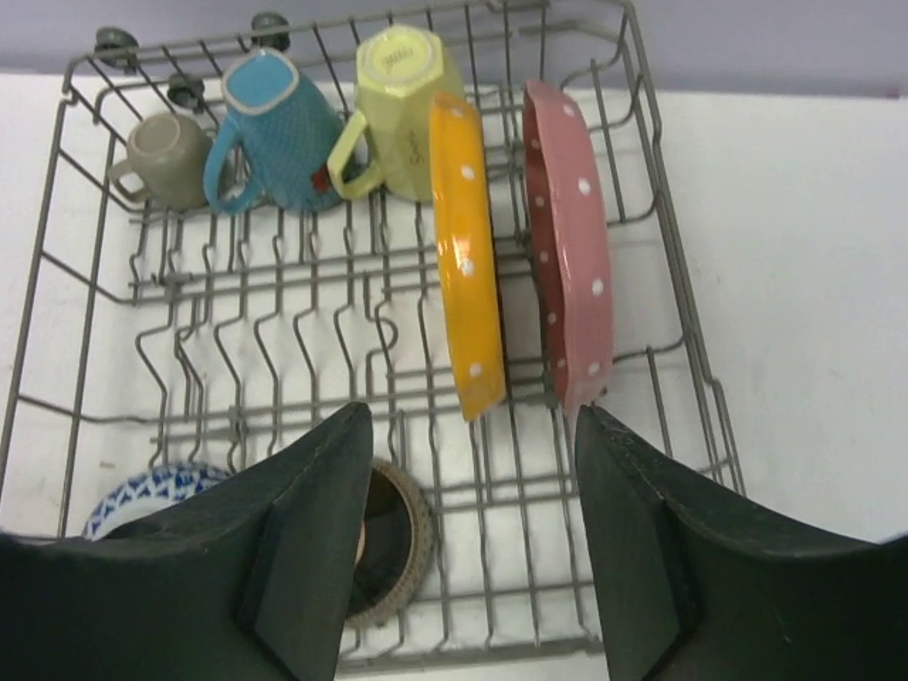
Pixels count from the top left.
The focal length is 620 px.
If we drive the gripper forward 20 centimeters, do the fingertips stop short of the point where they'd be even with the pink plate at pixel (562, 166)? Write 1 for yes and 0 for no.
0
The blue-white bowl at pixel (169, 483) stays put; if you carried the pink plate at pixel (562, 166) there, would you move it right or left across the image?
left
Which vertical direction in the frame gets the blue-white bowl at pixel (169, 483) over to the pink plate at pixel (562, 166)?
up
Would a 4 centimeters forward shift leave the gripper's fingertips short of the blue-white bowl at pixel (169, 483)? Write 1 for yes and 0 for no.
1
